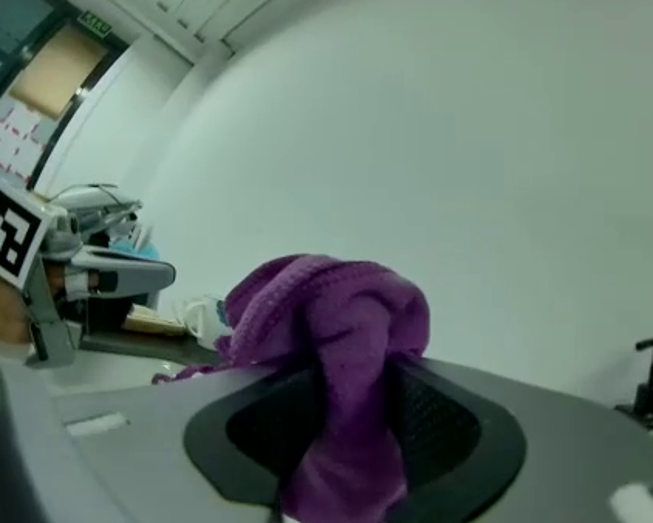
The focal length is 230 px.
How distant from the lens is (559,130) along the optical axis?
19.6 cm

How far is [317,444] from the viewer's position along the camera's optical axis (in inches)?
3.89

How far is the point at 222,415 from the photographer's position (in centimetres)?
5.5

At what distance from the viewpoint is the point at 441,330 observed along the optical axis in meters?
0.24

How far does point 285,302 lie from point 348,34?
3.180 feet

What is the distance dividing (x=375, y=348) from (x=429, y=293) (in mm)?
200

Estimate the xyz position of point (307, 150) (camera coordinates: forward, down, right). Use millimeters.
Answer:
(491, -247, -48)

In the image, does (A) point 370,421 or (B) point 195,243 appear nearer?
(A) point 370,421

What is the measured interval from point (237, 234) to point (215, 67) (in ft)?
7.99

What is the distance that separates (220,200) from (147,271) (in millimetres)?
513

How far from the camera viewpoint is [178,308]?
43.2 centimetres

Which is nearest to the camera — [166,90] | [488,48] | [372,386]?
[372,386]

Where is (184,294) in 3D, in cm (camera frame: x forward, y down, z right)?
(62.0, 9.8, -39.7)

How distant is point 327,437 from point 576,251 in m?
0.29

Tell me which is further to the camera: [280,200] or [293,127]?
[293,127]

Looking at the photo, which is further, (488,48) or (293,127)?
(293,127)

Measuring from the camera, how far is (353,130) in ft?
1.39

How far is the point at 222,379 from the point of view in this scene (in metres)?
0.07

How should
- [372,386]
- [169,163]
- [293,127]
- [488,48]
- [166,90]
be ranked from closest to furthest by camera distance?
[372,386] < [488,48] < [293,127] < [169,163] < [166,90]

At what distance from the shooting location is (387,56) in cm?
44.3

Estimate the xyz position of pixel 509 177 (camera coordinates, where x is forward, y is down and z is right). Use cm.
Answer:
(23.3, -10.5, 23.4)

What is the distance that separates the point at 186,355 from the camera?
34.6 cm

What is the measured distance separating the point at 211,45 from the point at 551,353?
3.27m
